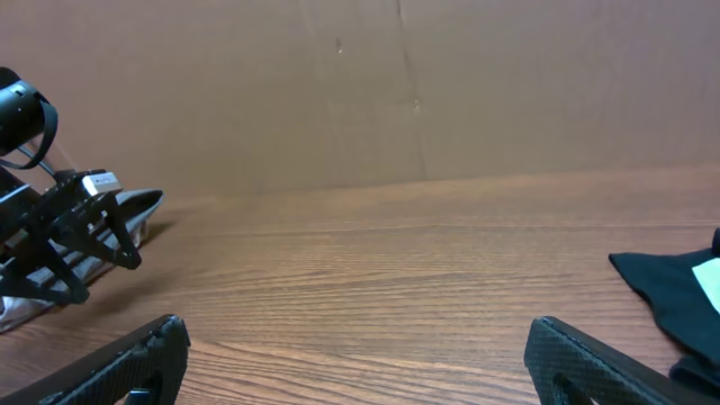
Measured left/right from the fingertips, the black garment at x=675, y=294 sits 26.7 centimetres to the right.
Along where the gripper points, the separation between its tips and the black garment at x=675, y=294 is 17.4 centimetres.
